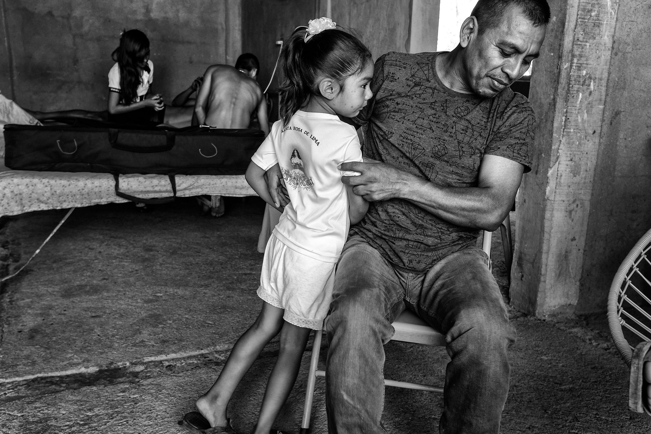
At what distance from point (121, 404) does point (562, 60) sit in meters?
2.38

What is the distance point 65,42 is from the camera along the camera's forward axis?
8.21 meters

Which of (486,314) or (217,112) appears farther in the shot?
(217,112)

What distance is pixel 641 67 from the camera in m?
2.61

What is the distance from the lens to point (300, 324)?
172 centimetres

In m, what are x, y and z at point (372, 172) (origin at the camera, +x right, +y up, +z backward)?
(0.14, 0.13, -1.65)

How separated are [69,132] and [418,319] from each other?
2.95 metres

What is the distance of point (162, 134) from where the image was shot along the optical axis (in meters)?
3.90

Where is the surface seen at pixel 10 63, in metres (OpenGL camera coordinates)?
(-4.58, 2.22, -8.04)

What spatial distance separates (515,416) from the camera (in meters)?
2.04

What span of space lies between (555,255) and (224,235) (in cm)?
259

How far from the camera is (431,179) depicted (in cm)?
184

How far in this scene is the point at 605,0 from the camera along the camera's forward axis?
251cm

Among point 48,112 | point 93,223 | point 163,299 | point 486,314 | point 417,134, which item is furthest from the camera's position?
point 48,112

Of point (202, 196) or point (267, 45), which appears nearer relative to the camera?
point (202, 196)

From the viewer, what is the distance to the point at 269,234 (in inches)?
129

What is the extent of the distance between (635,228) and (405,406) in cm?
159

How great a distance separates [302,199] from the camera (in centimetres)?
171

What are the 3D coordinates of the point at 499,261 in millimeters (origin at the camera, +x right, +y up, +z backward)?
(1219, -312, -3883)

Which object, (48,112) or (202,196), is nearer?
(202,196)

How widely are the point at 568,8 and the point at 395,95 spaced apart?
1148mm

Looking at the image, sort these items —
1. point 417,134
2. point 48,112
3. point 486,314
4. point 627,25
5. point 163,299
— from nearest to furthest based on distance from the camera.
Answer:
point 486,314 < point 417,134 < point 627,25 < point 163,299 < point 48,112

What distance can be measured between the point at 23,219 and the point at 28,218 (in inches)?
2.2
